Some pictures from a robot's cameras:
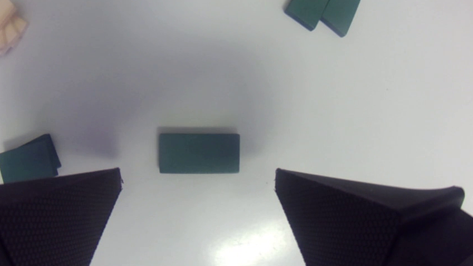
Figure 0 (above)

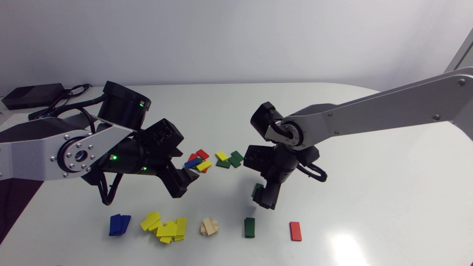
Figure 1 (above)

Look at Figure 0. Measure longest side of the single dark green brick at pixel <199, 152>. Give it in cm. 4.2
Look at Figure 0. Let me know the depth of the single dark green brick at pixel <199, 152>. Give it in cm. 13.2
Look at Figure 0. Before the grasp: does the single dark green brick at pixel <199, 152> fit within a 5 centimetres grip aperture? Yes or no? yes
